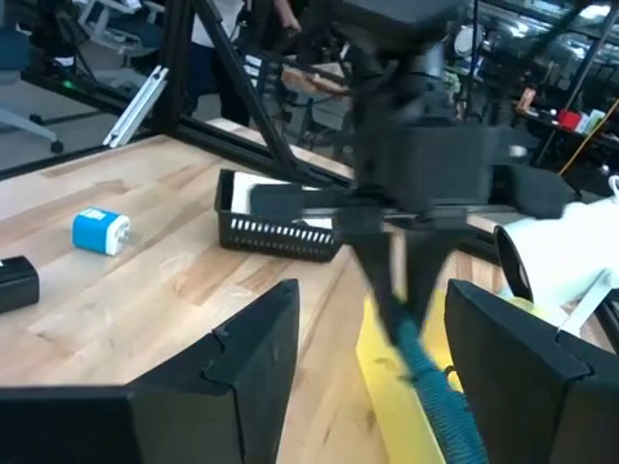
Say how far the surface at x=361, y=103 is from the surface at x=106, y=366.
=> About 0.25 m.
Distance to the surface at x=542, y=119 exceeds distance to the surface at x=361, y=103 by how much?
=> About 3.31 m.
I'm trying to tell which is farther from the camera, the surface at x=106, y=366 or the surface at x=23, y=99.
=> The surface at x=23, y=99.
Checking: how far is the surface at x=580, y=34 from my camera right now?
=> About 3.49 m.
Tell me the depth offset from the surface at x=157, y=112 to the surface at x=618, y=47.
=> About 2.74 m.
